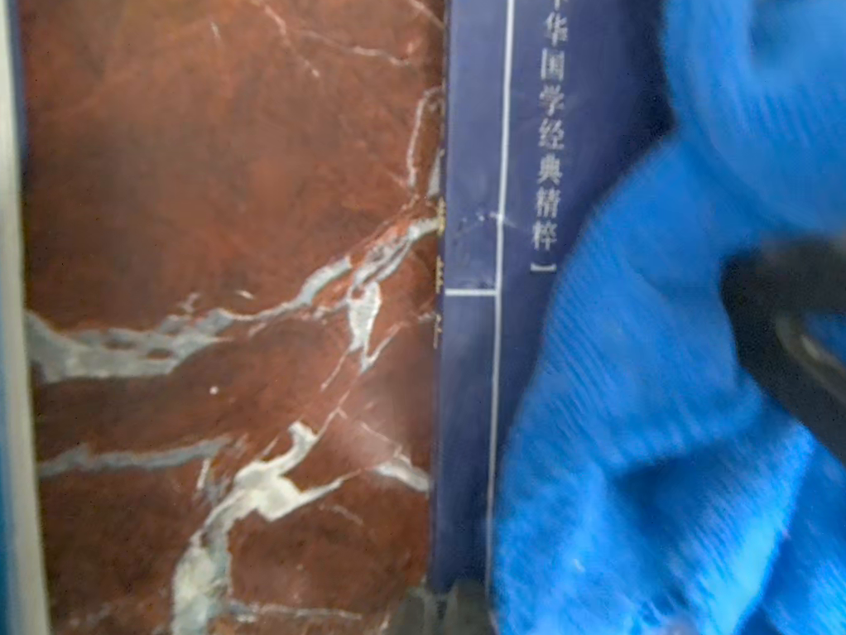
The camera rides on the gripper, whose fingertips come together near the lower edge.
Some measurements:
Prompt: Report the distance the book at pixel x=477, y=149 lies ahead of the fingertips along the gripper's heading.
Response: Estimated 34 millimetres.

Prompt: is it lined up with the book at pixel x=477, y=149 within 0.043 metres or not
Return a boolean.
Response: False

